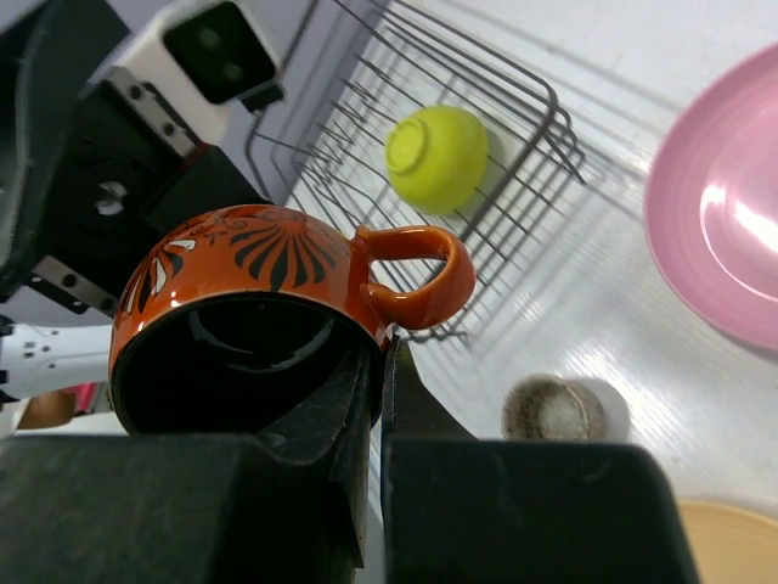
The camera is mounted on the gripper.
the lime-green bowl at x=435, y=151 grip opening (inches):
3.9
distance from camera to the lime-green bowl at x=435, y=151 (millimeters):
439
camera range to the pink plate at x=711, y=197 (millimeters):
328
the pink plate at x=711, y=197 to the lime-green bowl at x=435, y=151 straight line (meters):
0.223
